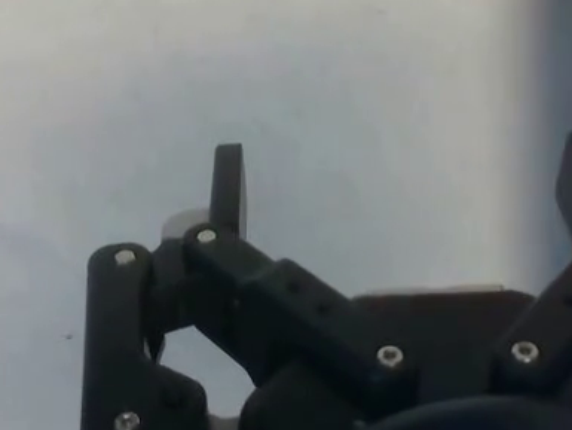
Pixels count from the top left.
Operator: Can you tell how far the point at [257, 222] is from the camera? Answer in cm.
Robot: About 43.7 cm.
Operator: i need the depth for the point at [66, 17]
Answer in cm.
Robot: About 38.1 cm.
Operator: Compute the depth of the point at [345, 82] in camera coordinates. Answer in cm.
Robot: About 39.4 cm.
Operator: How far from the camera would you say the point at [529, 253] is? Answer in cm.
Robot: About 44.3 cm.
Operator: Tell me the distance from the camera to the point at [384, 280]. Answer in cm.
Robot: About 45.5 cm.
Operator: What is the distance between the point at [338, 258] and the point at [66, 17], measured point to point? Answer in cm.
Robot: About 16.8 cm.
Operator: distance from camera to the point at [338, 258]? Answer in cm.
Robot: About 44.8 cm.
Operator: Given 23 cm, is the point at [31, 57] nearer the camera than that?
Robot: No.
